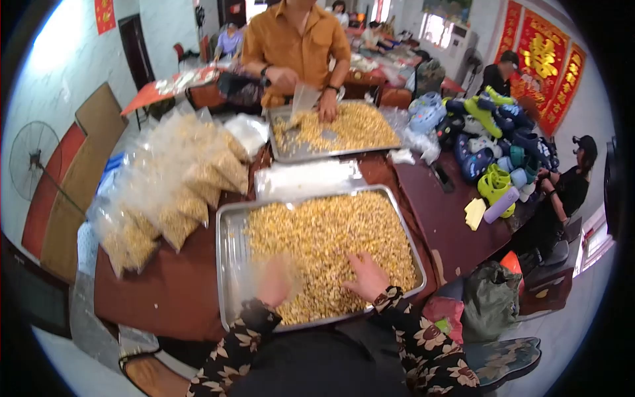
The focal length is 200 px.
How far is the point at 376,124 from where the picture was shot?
2.763 feet

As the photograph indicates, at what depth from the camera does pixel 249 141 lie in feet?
2.852

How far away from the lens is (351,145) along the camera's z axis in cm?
85.2

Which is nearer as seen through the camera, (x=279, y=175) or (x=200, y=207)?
(x=200, y=207)

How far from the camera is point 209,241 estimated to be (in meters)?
0.612

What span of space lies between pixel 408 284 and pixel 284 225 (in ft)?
1.365

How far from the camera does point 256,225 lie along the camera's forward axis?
1.994ft

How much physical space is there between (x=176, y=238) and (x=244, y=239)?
234 mm

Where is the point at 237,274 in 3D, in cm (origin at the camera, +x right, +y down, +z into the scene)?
(-20.8, 24.6, 52.6)

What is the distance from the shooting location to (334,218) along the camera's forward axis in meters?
0.560

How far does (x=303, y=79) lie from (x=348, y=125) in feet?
0.998

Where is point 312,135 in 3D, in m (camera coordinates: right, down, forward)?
(0.014, -0.241, 0.890)

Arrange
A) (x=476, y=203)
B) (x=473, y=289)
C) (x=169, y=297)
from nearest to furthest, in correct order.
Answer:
1. (x=169, y=297)
2. (x=476, y=203)
3. (x=473, y=289)

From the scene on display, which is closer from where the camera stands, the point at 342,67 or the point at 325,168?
the point at 325,168

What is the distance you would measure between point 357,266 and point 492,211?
0.814 m

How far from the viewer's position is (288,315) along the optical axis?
0.450 m

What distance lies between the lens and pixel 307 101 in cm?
87.9

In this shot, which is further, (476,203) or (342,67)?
(342,67)

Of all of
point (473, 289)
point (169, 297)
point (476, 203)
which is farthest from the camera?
point (473, 289)

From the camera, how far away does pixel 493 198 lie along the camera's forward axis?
693mm

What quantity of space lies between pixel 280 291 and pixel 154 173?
0.591 m

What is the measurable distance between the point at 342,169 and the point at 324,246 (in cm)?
35.2

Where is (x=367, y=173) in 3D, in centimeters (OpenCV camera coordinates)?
(23.3, -6.4, 79.4)
